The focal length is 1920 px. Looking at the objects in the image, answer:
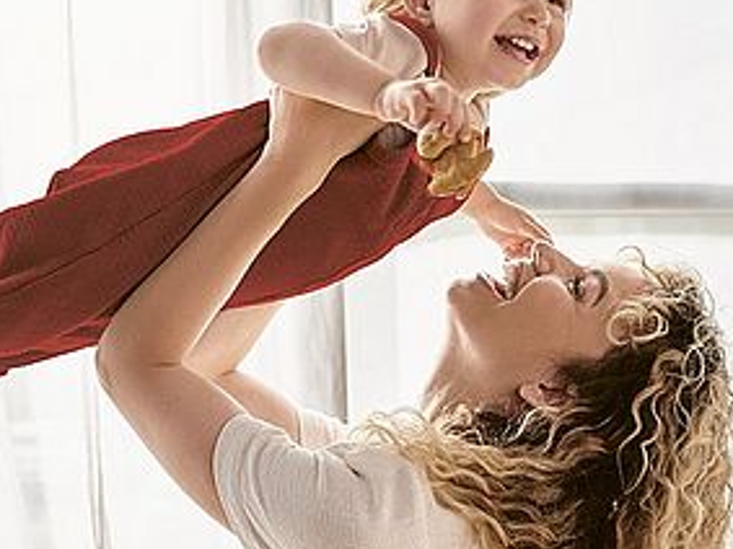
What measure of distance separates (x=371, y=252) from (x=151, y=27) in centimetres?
62

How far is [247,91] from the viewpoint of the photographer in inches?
80.5

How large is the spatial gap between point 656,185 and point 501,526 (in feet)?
2.97

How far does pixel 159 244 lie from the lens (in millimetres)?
1416

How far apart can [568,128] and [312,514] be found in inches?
39.0

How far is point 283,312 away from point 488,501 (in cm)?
67

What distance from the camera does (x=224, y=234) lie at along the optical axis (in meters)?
1.37

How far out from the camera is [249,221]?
4.46ft

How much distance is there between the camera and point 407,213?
58.9 inches

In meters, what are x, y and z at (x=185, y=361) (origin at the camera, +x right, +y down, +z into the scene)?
(-0.15, 0.07, 1.55)

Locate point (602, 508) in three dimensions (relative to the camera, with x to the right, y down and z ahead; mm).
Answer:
(194, 193, 1568)

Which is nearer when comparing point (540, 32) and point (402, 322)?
point (540, 32)

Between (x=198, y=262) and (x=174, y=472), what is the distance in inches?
6.5

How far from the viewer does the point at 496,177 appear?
7.36ft

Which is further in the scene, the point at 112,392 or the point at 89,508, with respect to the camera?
the point at 89,508

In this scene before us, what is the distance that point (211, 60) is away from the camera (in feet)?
6.72

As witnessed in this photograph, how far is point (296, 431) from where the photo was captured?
1.68 metres

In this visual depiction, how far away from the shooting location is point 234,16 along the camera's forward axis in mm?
2060

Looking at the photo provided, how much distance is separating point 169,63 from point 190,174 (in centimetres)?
63

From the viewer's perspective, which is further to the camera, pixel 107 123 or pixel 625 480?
pixel 107 123

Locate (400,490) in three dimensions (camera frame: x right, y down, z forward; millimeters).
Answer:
(25, 163, 1441)
